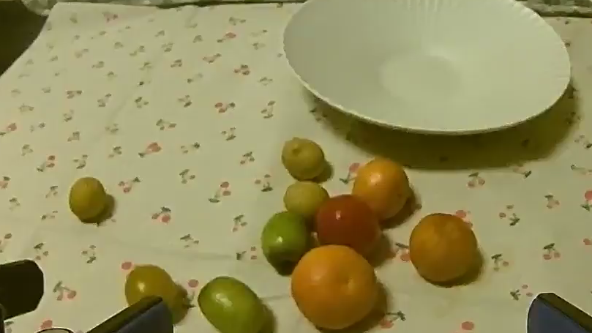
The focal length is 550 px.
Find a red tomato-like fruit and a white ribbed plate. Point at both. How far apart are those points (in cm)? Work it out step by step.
Red tomato-like fruit: pixel (348, 222), depth ~ 27.7 cm
White ribbed plate: pixel (413, 53), depth ~ 42.8 cm
Difference across the image ~ 13.0 cm
Depth difference = 42.8 - 27.7 = 15.1 cm
Total distance = sqrt(difference across the image**2 + depth difference**2) = sqrt(13.0**2 + 15.1**2) = 19.9 cm
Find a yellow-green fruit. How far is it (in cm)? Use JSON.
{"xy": [88, 195], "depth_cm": 31.7}
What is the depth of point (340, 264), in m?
0.253
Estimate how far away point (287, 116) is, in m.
0.379
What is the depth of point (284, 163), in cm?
33.6
